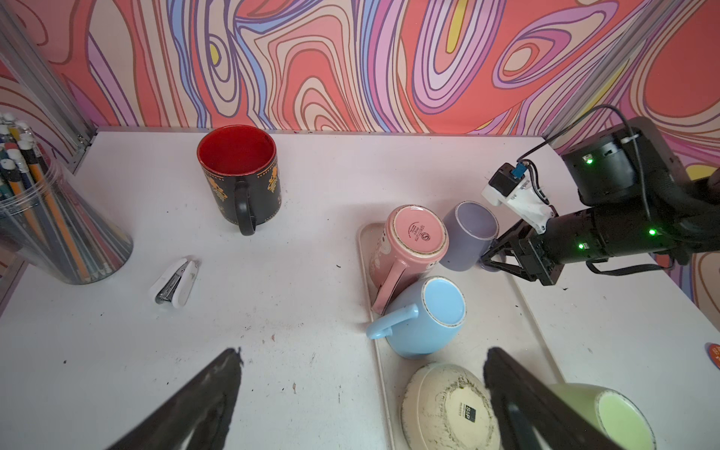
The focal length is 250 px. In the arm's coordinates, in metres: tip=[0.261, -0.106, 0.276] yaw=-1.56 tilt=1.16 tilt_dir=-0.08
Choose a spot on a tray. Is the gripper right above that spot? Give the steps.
Tray: pixel (498, 321)
Where the gripper would land: (315, 418)
Gap right in the picture ≈ 0.279 m
Gap up in the picture ≈ 0.117 m
Picture right, in the arm's axes = (cos(yaw), sin(yaw)) = (cos(-1.56), sin(-1.56)) = (0.011, -1.000)
Picture up, in the arm's axes = (-sin(yaw), cos(yaw)) = (1.000, 0.011)
Move = gap right * picture right + gap up * picture up = 0.279 * (0.011, -1.000) + 0.117 * (1.000, 0.011) = (0.120, -0.278) m
Goal = tip + move = (0.261, -0.106) + (0.120, -0.278) = (0.381, -0.384) m
Distance to move = sqrt(0.120^2 + (-0.278)^2) = 0.303 m
Lined up (within 0.02 m)? 0.303 >= 0.02, so no
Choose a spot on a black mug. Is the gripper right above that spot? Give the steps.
Black mug: pixel (236, 150)
Where the gripper would land: (315, 418)
Gap right in the picture ≈ -0.167 m
Gap up in the picture ≈ 0.326 m
Picture right, in the arm's axes = (cos(yaw), sin(yaw)) = (cos(-1.56), sin(-1.56)) = (0.011, -1.000)
Picture up, in the arm's axes = (-sin(yaw), cos(yaw)) = (1.000, 0.011)
Move = gap right * picture right + gap up * picture up = -0.167 * (0.011, -1.000) + 0.326 * (1.000, 0.011) = (0.324, 0.171) m
Goal = tip + move = (0.261, -0.106) + (0.324, 0.171) = (0.585, 0.065) m
Distance to move = sqrt(0.324^2 + 0.171^2) = 0.366 m
Lined up (within 0.02 m)? 0.366 >= 0.02, so no
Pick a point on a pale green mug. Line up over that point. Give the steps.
Pale green mug: pixel (603, 407)
Where the gripper would land: (315, 418)
Gap right in the picture ≈ 0.288 m
Gap up in the picture ≈ 0.003 m
Picture right, in the arm's axes = (cos(yaw), sin(yaw)) = (cos(-1.56), sin(-1.56)) = (0.011, -1.000)
Picture up, in the arm's axes = (-sin(yaw), cos(yaw)) = (1.000, 0.011)
Move = gap right * picture right + gap up * picture up = 0.288 * (0.011, -1.000) + 0.003 * (1.000, 0.011) = (0.006, -0.288) m
Goal = tip + move = (0.261, -0.106) + (0.006, -0.288) = (0.267, -0.394) m
Distance to move = sqrt(0.006^2 + (-0.288)^2) = 0.288 m
Lined up to begin with (within 0.02 m)? 0.288 >= 0.02, so no
